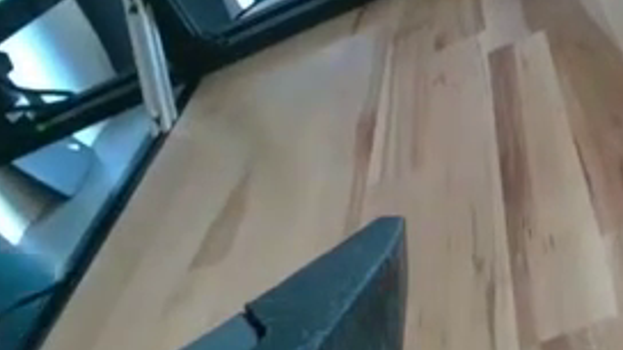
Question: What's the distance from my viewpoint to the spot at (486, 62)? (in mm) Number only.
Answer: 513

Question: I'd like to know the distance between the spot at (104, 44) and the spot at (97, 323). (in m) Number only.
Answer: 0.440

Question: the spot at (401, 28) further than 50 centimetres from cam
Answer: yes

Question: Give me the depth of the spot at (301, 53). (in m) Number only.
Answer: 0.735

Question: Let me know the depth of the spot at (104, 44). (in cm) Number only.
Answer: 87.6

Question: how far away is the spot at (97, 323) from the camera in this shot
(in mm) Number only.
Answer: 517

